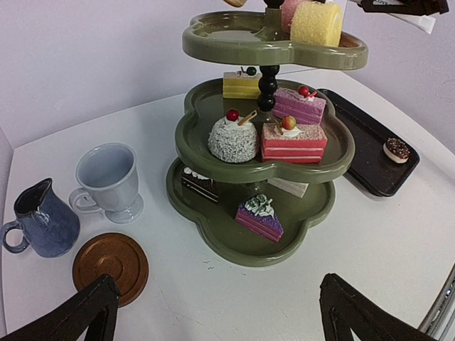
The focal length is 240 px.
Would pulling the white cup near <106, 172> to the left bring it closer to the centre of the photo?
Answer:
no
If the camera pans right, does the white cup near <106, 172> leave the frame later or earlier than whatever is at the centre right now?
Answer:
earlier
Which way must the camera pan, right or left, for the dark-blue cup near <50, 225> to leave the frame without ever passing the middle?
Answer:
right
Starting from the centre of the picture, which direction leads away from the dark-blue cup near <50, 225>, left or right?
Answer:
right
